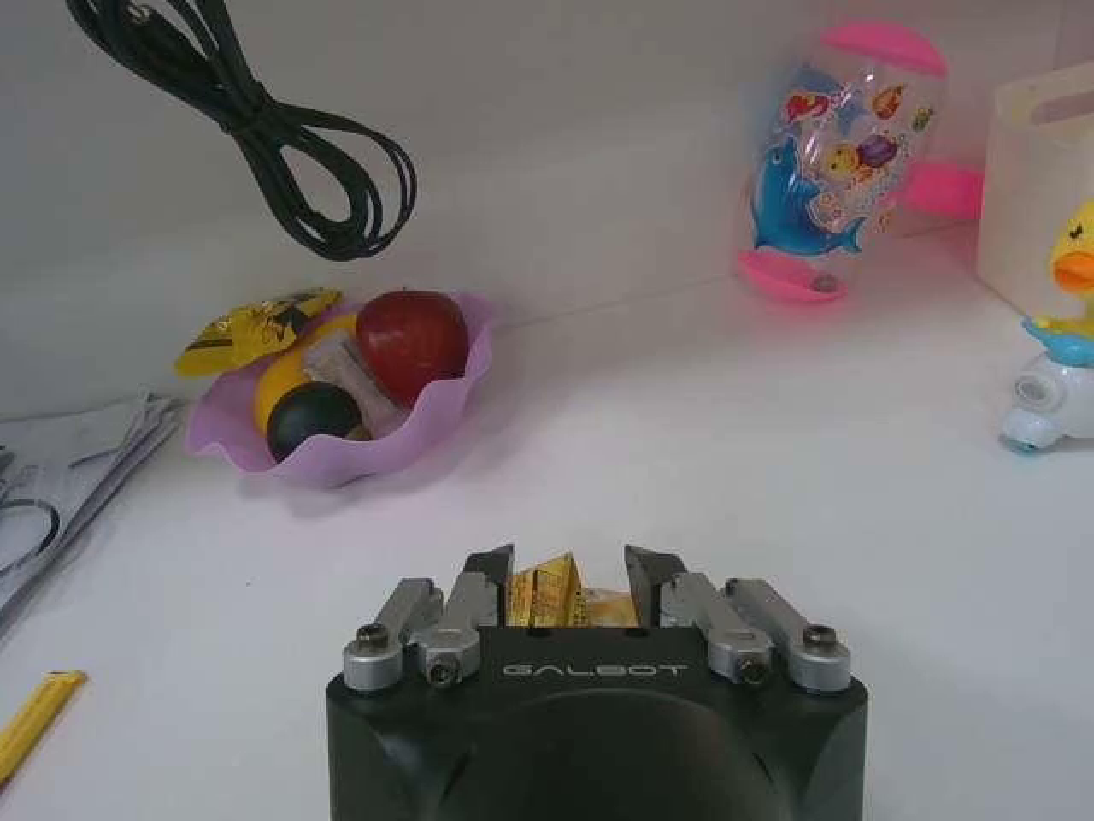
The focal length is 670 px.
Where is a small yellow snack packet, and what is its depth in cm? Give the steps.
Position in the image: (257, 329)
Edges: (177, 363), (341, 294)
Apparent span = √((341 - 177)² + (363 - 294)²) = 178 px
Physical span ≈ 13.6 cm
Depth = focal length · physical span / apparent span = 670 · 13.6 / 178 = 51.2 cm
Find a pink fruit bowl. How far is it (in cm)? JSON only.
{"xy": [223, 428], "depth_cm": 45.0}
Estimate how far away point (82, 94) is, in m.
0.46
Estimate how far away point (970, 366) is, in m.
0.38
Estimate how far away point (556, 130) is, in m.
0.48
